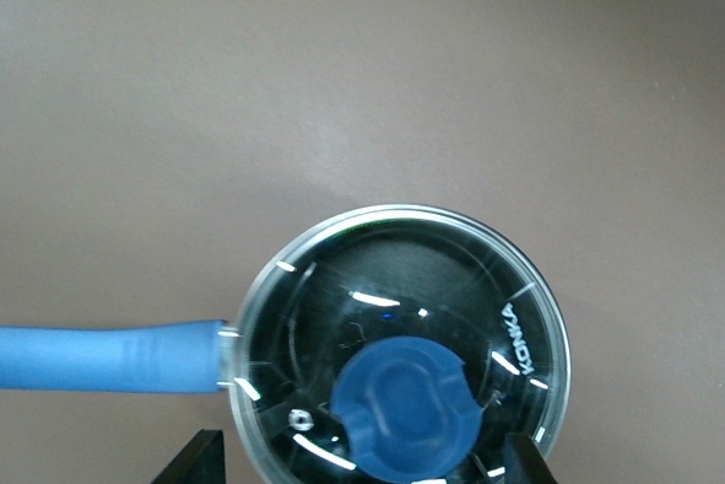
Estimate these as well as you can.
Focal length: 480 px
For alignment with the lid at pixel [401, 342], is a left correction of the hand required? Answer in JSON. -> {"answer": false}
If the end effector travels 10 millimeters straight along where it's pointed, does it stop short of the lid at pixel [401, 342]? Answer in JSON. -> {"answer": true}
